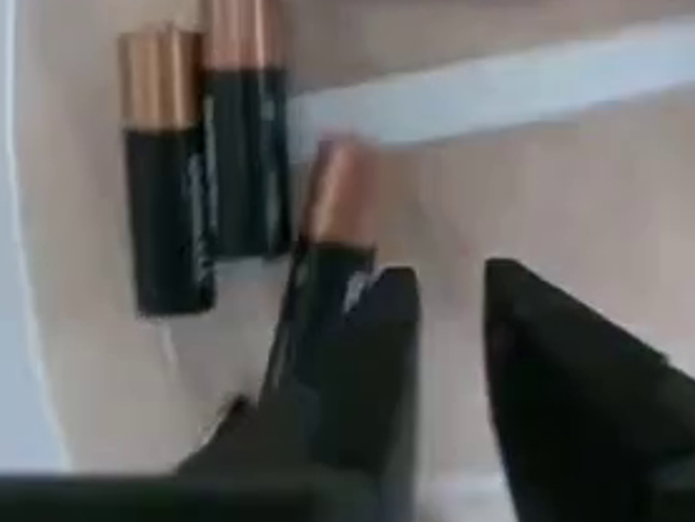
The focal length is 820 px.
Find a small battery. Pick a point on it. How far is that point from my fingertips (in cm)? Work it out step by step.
Where the fingertips would meet: pixel (453, 312), depth ~ 10.9 cm
Small battery: pixel (159, 53), depth ~ 14.2 cm
Ahead = object depth - fingertip depth = 14.2 - 10.9 = 3.3 cm
Right of the fingertips ~ -4.8 cm
Down from the fingertips ~ -3.9 cm
Total distance = sqrt(ahead**2 + right**2 + down**2) = sqrt(3.3**2 + (-4.8)**2 + (-3.9)**2) = 7.0 cm
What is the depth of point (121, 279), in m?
0.158
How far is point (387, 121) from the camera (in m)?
0.154
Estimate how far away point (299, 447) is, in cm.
6.1
